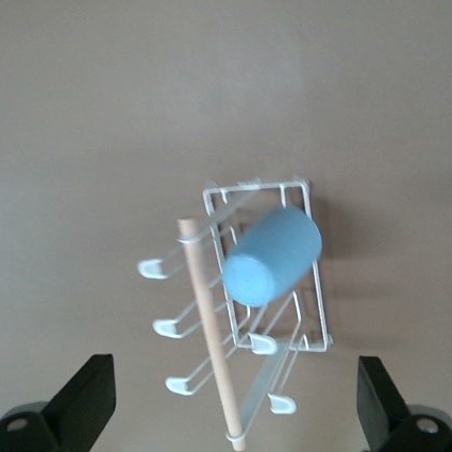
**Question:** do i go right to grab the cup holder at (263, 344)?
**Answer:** Yes

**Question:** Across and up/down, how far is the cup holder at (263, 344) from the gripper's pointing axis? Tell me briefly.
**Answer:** Move the gripper 11 millimeters right and 69 millimeters down.

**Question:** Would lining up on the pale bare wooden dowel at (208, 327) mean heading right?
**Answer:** No

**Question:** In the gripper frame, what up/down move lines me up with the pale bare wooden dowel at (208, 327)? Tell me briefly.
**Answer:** Go 50 millimeters down.

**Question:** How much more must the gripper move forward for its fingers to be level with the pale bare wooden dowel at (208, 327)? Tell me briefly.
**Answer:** 210 millimeters in the pointing direction.

